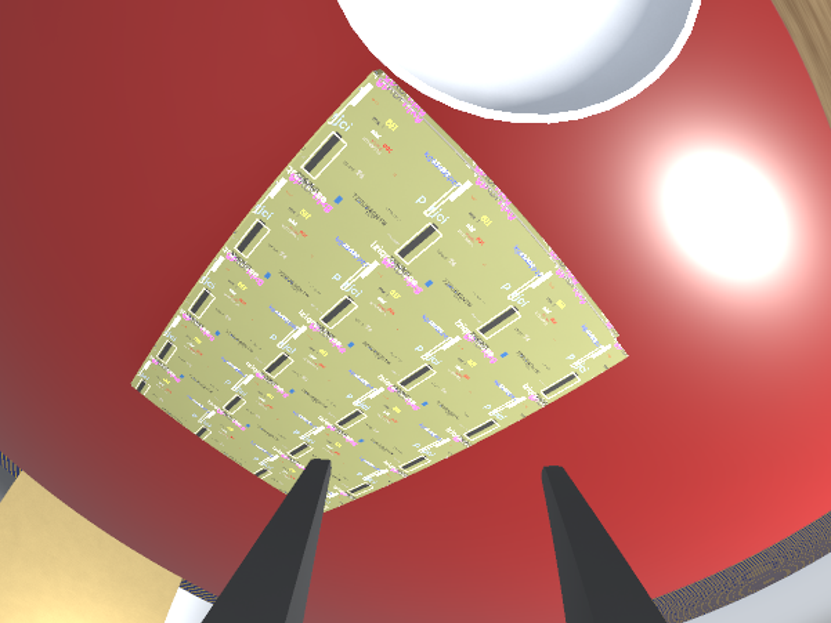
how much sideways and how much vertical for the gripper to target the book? left 2.7 cm and up 2.1 cm
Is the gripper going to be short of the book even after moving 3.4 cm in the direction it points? yes
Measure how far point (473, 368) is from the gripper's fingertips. roughly 7.7 cm
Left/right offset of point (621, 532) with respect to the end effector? right 17.6 cm
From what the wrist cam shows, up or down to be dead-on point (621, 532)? down
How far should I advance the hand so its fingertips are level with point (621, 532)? roughly 10.8 cm
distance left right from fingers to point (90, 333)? left 23.8 cm
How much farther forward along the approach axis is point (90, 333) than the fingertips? roughly 11.4 cm
